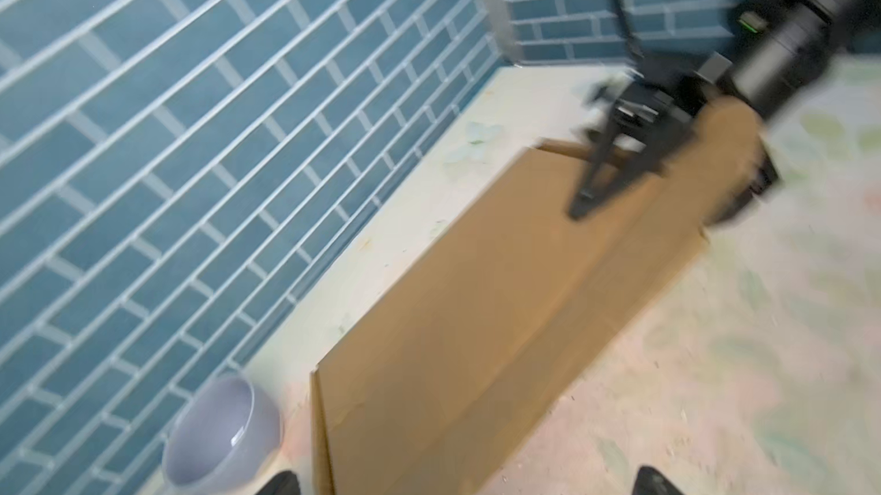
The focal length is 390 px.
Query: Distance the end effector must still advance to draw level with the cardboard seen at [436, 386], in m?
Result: Around 0.132 m.
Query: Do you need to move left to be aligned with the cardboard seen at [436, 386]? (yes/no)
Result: Yes.
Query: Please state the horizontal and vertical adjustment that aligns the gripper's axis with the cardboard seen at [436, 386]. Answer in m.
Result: Left: 0.014 m / down: 0.095 m.
